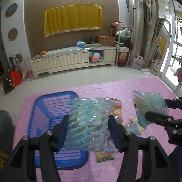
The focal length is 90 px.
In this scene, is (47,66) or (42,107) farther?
(47,66)

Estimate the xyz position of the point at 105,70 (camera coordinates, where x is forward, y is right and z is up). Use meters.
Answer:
(1.599, 0.273, 0.396)

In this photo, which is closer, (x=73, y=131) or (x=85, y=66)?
(x=73, y=131)

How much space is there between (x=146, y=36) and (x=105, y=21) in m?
0.955

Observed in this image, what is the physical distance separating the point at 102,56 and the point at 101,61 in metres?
0.112

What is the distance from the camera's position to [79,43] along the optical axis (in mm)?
1448

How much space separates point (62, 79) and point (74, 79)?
21.3 cm

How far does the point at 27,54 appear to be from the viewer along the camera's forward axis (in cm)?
129.5

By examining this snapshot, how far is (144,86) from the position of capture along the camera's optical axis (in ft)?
1.740

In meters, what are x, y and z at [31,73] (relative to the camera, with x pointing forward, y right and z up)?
(1.599, -1.352, 0.404)

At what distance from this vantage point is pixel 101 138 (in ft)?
0.345

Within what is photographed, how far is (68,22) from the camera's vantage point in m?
1.174

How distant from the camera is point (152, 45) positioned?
1.406 metres

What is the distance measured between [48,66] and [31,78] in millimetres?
492

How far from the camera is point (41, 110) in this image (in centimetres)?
28.7

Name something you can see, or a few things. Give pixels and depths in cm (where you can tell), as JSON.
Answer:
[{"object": "blue basket", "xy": [53, 106]}, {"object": "pink mat", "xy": [143, 89], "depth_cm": 50.5}, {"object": "blue-striped snack bag", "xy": [87, 123], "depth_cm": 11.7}]

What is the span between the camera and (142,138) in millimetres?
66

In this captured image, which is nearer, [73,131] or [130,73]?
[73,131]
